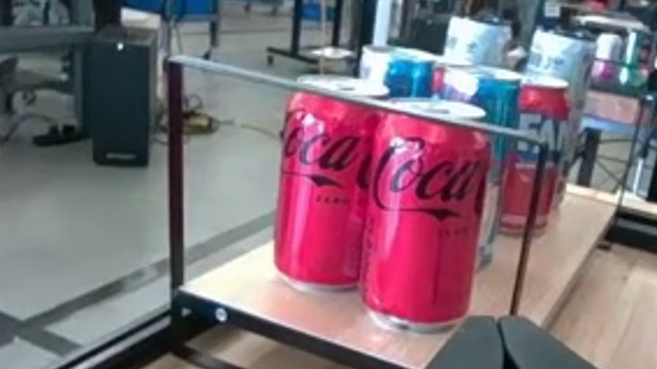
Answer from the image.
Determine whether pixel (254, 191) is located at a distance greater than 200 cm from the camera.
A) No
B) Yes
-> B
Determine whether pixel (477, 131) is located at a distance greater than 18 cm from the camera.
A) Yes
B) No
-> A
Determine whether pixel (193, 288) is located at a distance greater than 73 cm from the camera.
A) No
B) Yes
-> A
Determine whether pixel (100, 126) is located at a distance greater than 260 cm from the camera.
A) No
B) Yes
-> B
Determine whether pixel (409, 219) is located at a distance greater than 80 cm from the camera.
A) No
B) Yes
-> A
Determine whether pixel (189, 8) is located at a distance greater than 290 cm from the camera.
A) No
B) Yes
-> B
